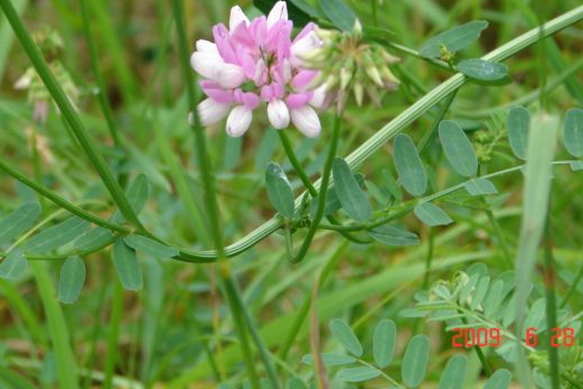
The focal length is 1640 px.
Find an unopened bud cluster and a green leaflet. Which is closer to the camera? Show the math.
Unopened bud cluster: pixel (350, 67), depth ≈ 32.0 cm
Green leaflet: pixel (453, 39), depth ≈ 39.4 cm
Depths: 32.0 < 39.4
Answer: unopened bud cluster
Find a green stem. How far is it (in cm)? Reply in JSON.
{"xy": [36, 65], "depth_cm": 35.2}
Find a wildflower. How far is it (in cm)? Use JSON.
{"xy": [256, 73], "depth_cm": 35.9}
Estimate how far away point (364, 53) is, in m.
0.321
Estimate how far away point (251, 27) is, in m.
0.360
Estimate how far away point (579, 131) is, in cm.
37.7
